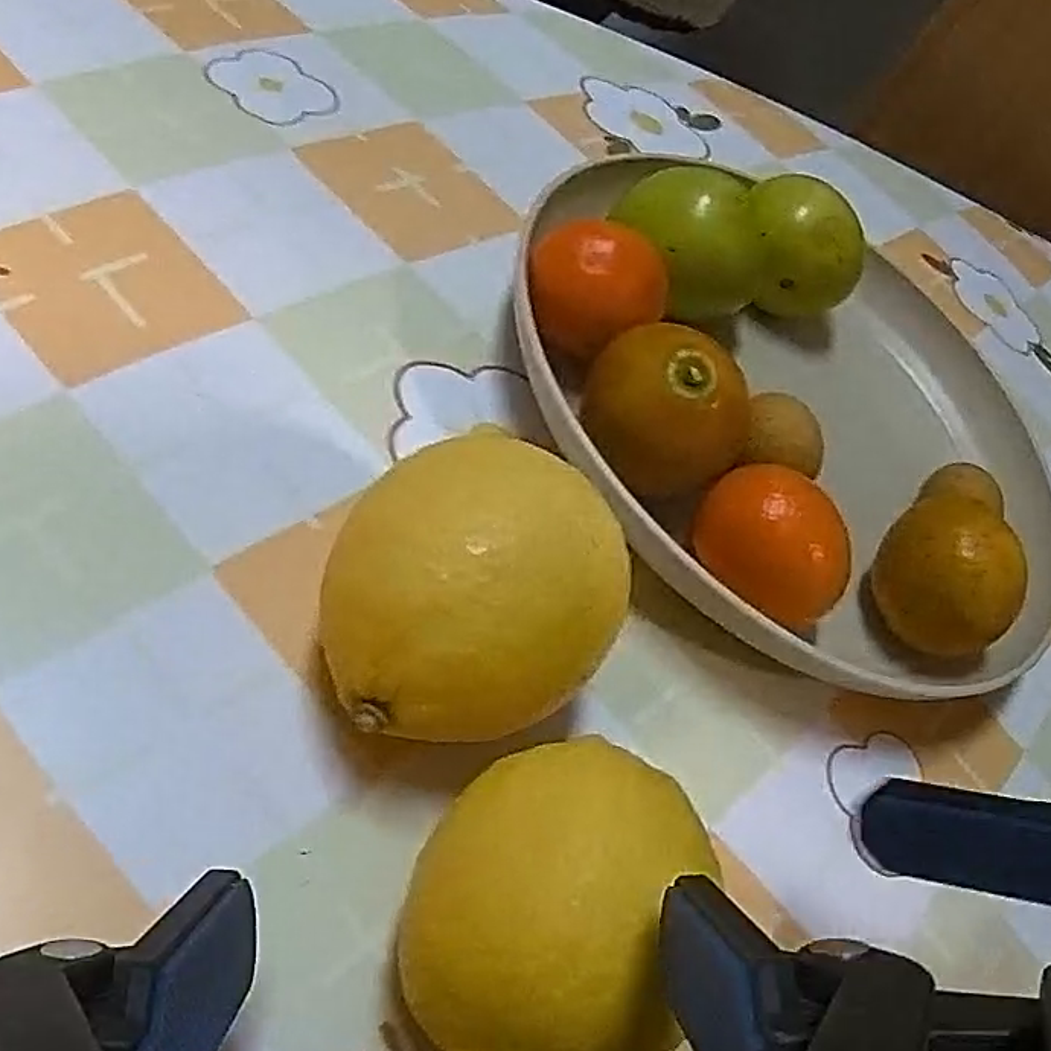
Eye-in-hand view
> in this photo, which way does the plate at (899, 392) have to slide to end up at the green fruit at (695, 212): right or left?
Left
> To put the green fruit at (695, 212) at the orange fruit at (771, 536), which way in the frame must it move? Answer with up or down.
Down
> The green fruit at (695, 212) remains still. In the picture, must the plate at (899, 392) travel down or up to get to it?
Up
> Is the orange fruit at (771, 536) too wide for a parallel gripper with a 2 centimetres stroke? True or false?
True
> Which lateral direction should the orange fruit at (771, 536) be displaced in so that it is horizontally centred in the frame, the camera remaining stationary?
Left
